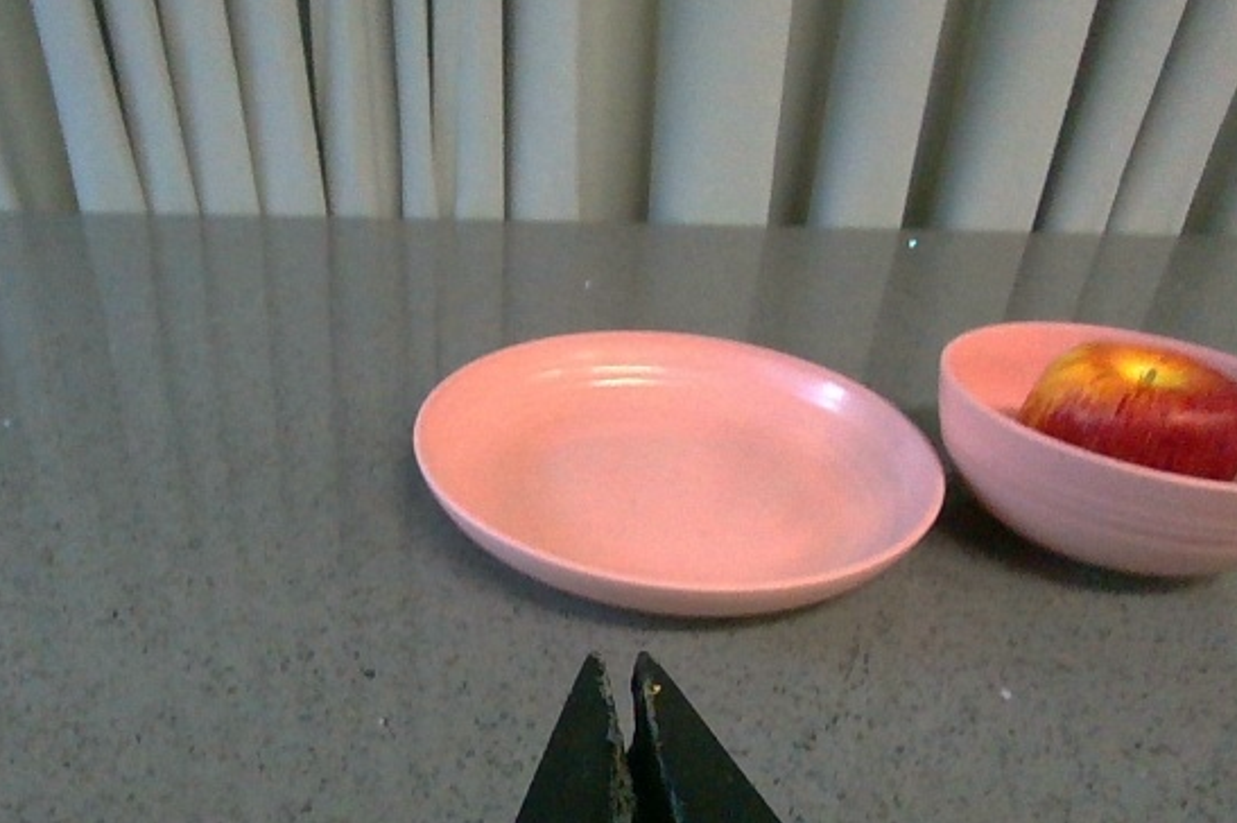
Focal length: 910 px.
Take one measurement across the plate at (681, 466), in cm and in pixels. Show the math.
Physical span ~ 18.7 cm
Opposite edges: (414, 456), (945, 494)
Span in pixels = sqrt((945 - 414)**2 + (494 - 456)**2) = 532 px
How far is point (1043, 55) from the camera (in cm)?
65.1
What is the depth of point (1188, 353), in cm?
35.6
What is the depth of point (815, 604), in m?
0.30
